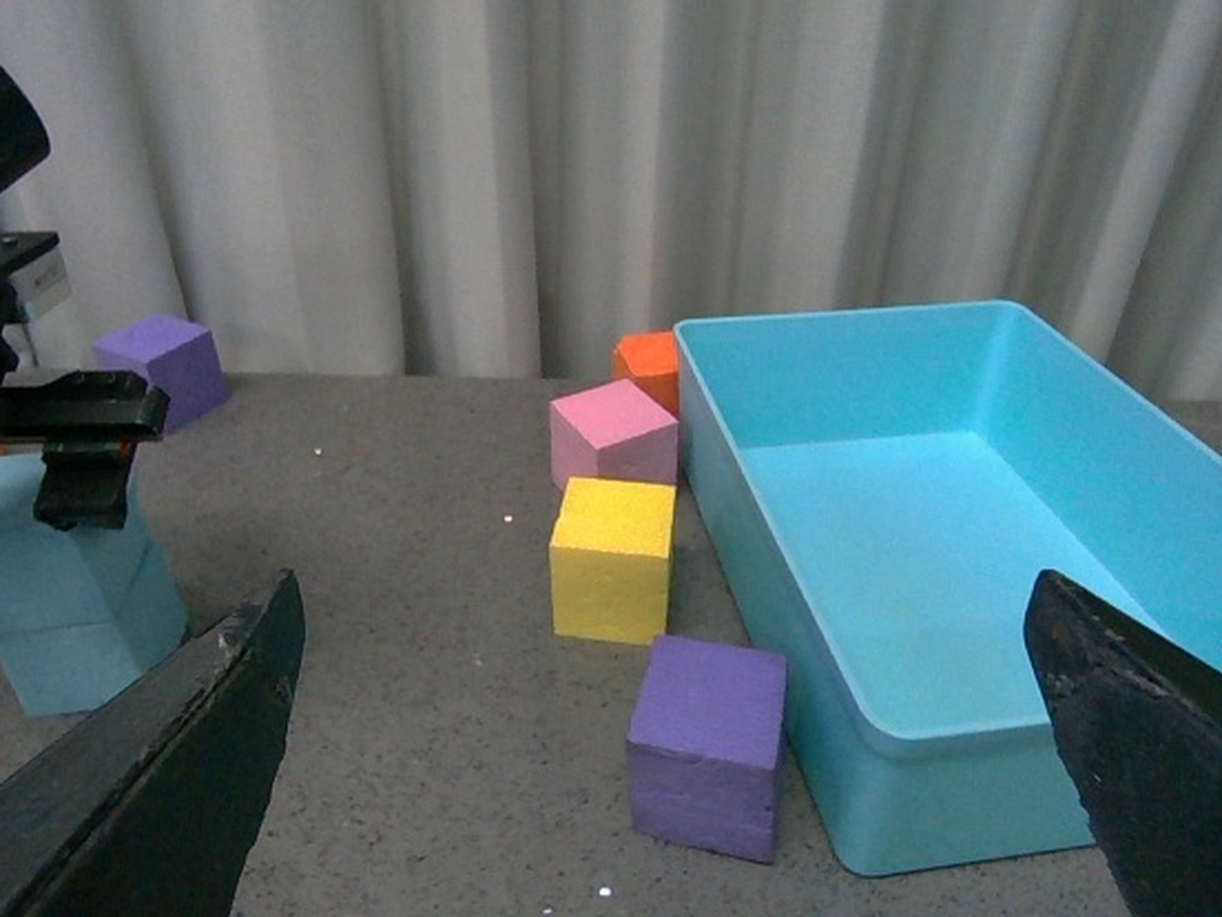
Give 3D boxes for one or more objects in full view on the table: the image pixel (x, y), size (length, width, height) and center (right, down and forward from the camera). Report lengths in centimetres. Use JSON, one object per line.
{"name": "purple cube", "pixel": [705, 745], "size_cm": [5.8, 5.7, 6.2], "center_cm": [4.1, 12.3, 38.0]}

